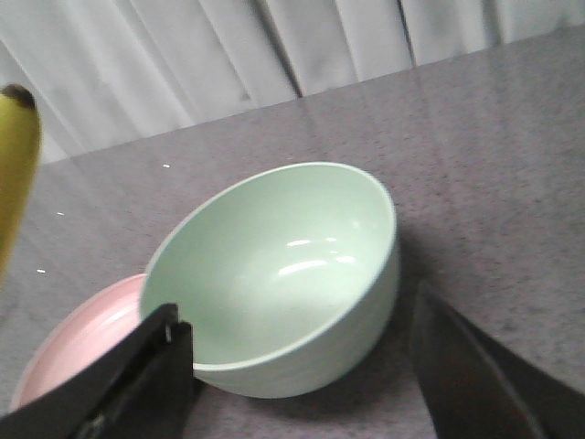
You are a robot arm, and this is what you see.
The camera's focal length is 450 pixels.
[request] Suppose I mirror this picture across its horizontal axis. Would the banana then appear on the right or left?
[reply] left
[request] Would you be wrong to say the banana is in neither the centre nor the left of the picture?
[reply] yes
